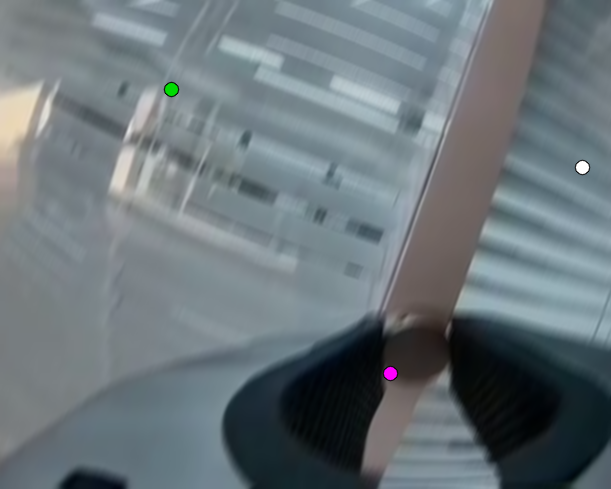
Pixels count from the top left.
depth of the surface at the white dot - 106 mm.
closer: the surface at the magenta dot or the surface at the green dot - The surface at the magenta dot.
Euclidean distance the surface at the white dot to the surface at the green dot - 254 mm.
